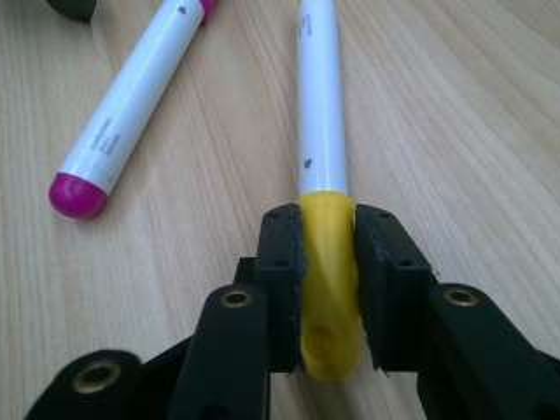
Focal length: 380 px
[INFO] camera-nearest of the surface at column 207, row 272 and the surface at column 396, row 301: The surface at column 396, row 301.
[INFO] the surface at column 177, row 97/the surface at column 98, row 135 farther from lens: The surface at column 177, row 97.
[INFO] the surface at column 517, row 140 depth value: 5.0 inches.
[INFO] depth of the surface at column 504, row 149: 4.9 inches.
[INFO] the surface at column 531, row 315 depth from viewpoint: 4.1 inches.
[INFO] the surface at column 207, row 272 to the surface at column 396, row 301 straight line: 2.4 inches.
